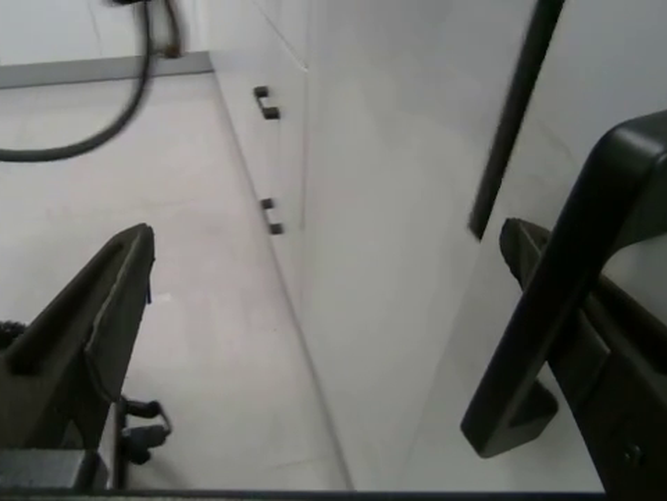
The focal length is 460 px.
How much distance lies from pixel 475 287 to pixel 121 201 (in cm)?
121.1

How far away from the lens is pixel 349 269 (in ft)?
1.486

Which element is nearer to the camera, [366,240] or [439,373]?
[439,373]

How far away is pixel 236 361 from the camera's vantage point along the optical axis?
2.813 ft

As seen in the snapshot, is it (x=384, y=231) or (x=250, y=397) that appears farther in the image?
(x=250, y=397)

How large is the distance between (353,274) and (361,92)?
0.545 ft

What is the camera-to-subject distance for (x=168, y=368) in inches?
32.77

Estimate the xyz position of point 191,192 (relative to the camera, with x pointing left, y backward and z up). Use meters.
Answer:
(0.408, -1.268, 0.166)

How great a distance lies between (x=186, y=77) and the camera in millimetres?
1874

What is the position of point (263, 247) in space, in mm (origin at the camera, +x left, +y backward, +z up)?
(175, -1113, 9)

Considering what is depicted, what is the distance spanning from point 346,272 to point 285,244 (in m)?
0.396

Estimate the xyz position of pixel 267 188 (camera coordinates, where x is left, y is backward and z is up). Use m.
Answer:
(0.152, -1.027, 0.141)

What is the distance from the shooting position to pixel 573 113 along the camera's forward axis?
0.166 metres

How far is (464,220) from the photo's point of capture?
0.239m

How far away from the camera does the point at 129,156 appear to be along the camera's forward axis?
140.6 centimetres

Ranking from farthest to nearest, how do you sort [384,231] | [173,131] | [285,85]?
1. [173,131]
2. [285,85]
3. [384,231]

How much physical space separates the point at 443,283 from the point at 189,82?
183.4cm

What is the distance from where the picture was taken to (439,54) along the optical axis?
247mm

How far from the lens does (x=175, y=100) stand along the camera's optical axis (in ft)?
5.575

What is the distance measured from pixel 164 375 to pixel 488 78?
0.786 meters

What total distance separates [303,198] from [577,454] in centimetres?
50.7

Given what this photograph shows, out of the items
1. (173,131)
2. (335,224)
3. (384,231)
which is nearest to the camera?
(384,231)

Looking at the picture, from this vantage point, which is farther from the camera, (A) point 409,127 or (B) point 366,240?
(B) point 366,240
